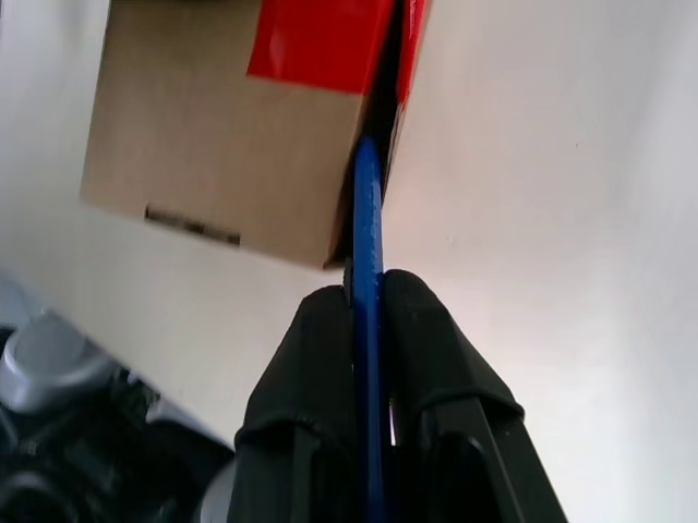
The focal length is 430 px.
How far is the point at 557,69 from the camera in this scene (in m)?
0.148

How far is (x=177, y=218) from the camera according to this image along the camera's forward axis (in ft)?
0.351

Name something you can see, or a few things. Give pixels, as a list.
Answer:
- tape (317, 44)

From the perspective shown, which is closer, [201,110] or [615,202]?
[201,110]

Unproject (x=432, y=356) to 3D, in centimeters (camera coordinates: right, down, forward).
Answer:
(1.3, 1.4, 6.2)

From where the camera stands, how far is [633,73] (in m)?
0.145

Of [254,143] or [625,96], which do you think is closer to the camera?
[254,143]

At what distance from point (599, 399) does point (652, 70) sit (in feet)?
0.393

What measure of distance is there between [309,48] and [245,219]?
0.136ft

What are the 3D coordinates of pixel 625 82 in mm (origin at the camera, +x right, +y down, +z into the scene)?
(98, -61, 146)

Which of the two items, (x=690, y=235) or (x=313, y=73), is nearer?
(x=313, y=73)

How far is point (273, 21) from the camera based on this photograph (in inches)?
3.81

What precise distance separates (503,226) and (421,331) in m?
0.114

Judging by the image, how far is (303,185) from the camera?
0.098m

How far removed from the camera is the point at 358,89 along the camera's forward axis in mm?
93

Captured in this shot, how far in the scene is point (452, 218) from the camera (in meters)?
0.171

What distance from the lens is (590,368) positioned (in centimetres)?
16.2

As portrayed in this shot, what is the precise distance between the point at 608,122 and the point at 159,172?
14.9 cm
